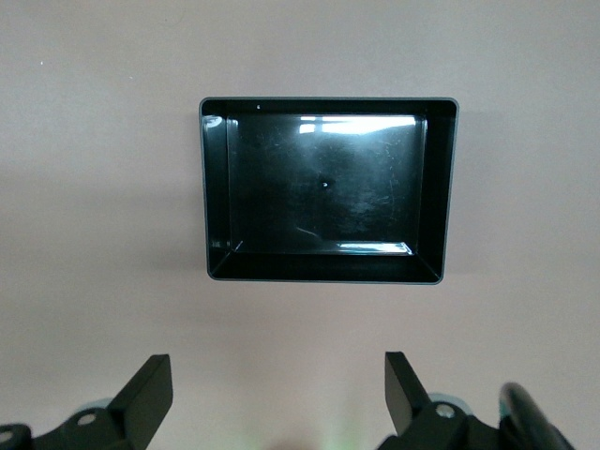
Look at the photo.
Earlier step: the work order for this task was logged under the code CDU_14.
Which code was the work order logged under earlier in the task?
The work order was logged under the code CDU_14.
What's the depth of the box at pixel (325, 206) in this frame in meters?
0.57 m, roughly.
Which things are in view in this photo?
A black tray, a pale surface and two gripper fingers
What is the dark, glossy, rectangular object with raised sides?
An empty black tray
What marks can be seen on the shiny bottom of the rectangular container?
Light scratches and scuffs
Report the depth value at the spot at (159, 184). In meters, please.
About 0.58 m from the camera.
